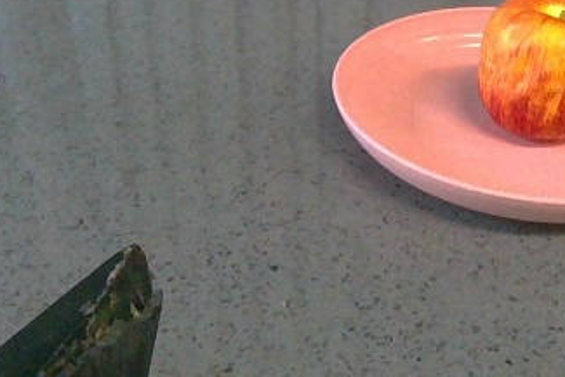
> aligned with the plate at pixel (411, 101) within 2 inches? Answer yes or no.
no
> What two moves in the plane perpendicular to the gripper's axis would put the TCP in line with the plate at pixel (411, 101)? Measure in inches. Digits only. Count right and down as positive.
(0.6, 4.4)
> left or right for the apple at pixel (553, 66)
right
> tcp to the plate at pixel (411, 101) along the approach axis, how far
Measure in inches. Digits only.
9.6
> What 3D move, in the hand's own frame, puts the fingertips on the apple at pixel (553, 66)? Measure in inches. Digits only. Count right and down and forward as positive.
(2.8, 2.6, 7.5)
